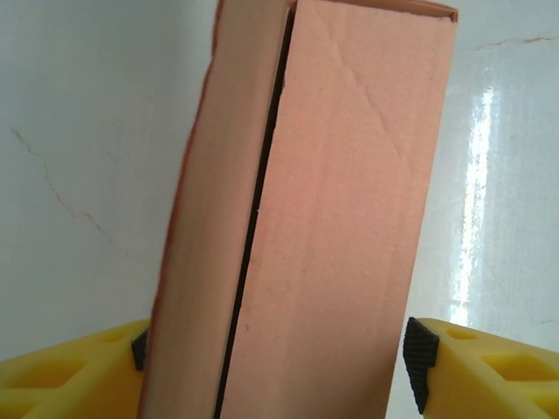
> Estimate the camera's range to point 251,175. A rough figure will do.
7 cm.
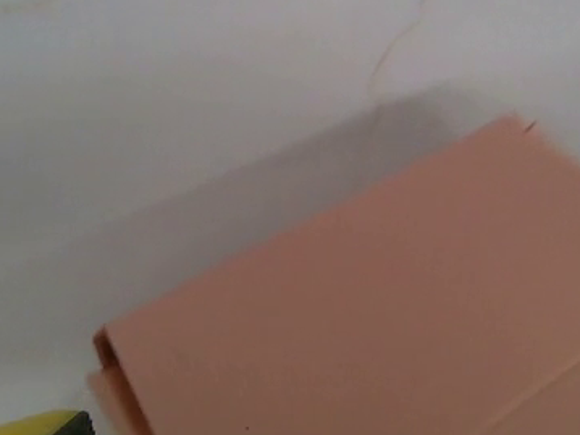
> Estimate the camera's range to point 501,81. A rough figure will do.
25 cm.
